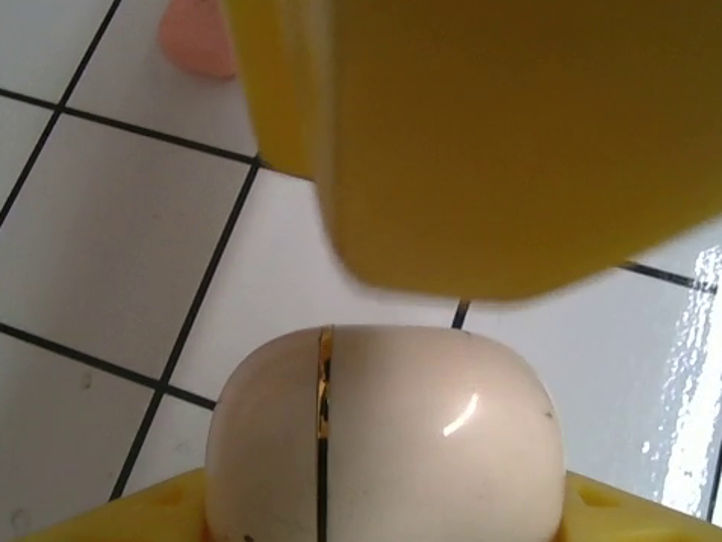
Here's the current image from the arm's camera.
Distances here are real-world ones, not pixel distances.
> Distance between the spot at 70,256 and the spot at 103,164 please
approx. 4 cm
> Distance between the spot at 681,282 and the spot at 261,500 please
approx. 20 cm
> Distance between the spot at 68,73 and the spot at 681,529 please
approx. 30 cm
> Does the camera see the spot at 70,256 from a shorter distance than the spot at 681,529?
no
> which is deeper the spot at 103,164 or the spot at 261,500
the spot at 103,164
